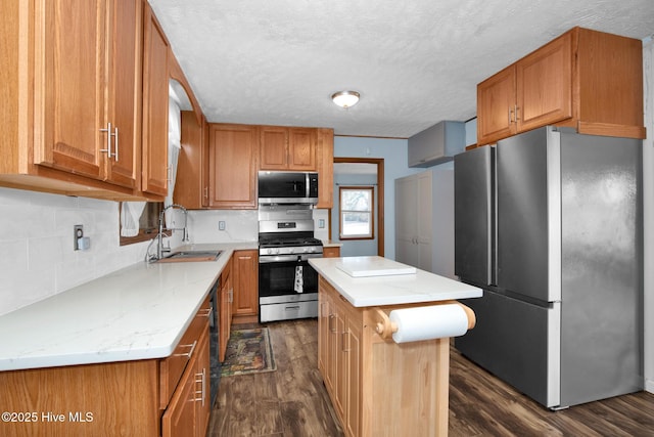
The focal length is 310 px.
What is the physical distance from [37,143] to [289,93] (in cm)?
242

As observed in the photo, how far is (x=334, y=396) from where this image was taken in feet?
6.53

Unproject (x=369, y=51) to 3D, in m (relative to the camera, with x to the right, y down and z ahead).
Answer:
(0.30, -1.18, 2.22)

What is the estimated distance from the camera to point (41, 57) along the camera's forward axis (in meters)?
0.79

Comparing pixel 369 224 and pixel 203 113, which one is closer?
pixel 203 113

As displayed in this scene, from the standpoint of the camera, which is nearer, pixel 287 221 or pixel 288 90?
pixel 288 90

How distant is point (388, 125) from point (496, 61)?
1.74m

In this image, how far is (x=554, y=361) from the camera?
1936 millimetres

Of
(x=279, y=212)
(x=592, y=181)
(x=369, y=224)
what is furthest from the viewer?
(x=369, y=224)

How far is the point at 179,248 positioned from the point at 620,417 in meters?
3.88

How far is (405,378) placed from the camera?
1.52 metres

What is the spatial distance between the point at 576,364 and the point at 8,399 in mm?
2711

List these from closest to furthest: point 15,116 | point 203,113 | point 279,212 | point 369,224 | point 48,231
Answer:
point 15,116 < point 48,231 < point 203,113 < point 279,212 < point 369,224

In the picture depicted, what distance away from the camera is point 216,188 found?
12.7 ft

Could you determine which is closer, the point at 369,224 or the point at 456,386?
the point at 456,386

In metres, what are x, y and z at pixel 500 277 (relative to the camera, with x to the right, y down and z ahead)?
(1.26, 0.43, 2.28)

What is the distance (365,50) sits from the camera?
2.21 metres

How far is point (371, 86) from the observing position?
2824 mm

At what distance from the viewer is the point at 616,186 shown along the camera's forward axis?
204 centimetres

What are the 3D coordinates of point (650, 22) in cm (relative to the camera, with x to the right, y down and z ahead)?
(196, -119, 190)

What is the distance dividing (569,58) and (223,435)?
3089 mm

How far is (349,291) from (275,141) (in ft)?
9.78

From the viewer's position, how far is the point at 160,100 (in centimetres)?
173
